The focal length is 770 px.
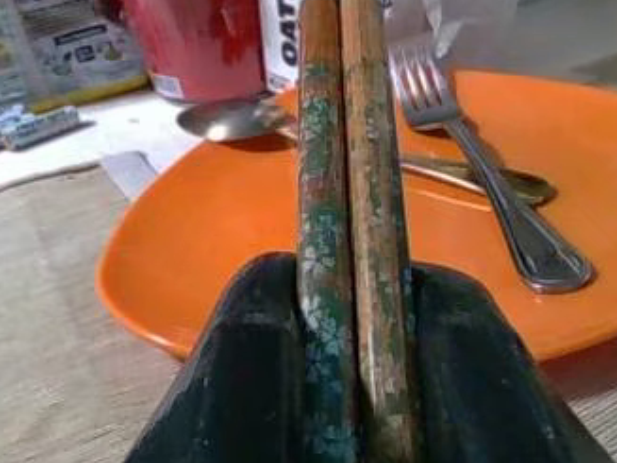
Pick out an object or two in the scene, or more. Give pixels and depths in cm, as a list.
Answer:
- red tub [191,10]: 42.5 cm
- spoon [236,118]: 37.7 cm
- fork [465,142]: 31.6 cm

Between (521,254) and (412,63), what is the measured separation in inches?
6.48

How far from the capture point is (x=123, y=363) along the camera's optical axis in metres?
0.25

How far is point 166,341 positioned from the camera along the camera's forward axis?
0.740 feet

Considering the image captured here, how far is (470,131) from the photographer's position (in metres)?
0.32

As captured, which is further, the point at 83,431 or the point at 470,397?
the point at 83,431

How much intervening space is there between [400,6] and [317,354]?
0.34m

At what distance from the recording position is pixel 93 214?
350 millimetres

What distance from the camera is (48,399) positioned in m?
0.24

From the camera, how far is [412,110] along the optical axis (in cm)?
36.8

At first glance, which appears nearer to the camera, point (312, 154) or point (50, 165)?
point (312, 154)

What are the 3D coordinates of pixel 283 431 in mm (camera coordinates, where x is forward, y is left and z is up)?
(61, 2, -16)

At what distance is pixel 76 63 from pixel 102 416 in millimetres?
323

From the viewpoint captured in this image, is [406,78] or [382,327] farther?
[406,78]

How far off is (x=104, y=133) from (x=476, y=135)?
0.727ft

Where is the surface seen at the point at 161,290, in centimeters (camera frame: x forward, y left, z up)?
(26.1, 5.1, -2.0)

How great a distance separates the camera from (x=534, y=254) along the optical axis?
0.816ft

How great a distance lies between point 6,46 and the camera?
0.48 metres
